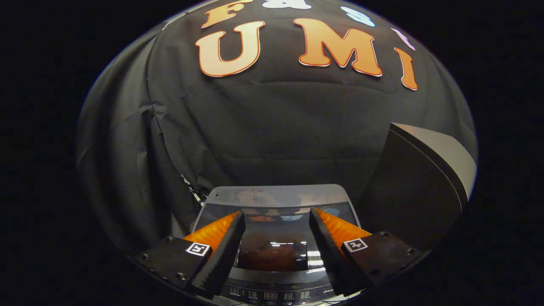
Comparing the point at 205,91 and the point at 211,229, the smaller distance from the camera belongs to the point at 211,229.
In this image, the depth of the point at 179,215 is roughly 614 mm.
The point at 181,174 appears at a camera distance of 610 mm.
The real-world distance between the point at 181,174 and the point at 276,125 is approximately 585 mm.
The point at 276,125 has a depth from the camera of 526 mm.
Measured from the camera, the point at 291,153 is 591 mm away.
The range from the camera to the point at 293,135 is 542 mm.
